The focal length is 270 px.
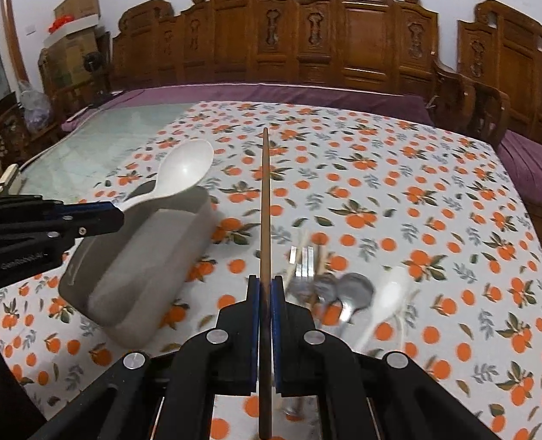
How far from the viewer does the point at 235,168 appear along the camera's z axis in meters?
0.449

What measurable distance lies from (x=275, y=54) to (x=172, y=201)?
1142 millimetres

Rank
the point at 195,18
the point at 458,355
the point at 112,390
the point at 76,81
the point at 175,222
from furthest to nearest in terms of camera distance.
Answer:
1. the point at 76,81
2. the point at 195,18
3. the point at 175,222
4. the point at 458,355
5. the point at 112,390

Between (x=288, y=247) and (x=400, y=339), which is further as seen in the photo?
(x=288, y=247)

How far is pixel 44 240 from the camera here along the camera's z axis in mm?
99

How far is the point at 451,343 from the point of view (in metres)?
0.206

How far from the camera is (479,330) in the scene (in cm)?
20.8

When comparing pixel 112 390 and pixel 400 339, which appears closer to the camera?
pixel 112 390

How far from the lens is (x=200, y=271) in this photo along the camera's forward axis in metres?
0.300

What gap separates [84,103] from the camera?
1422 mm

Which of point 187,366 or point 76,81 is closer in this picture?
point 187,366

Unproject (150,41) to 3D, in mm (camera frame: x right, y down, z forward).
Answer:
(-792, -1182, 1335)

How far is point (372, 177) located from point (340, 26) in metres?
1.028

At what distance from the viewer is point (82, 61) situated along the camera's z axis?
1.321m

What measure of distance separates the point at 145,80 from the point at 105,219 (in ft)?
5.892

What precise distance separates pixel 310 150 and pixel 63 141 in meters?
0.867

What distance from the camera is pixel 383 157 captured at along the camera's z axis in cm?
45.2

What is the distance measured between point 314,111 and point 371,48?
72.4cm

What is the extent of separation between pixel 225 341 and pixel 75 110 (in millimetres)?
2047

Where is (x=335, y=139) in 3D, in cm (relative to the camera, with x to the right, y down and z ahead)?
(13.0, -16.2, 50.7)

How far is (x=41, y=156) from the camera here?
2.155 ft

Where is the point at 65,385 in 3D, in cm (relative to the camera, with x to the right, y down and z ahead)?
(-22.7, 18.5, 18.4)

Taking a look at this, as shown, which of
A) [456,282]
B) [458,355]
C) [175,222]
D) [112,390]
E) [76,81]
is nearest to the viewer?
[112,390]
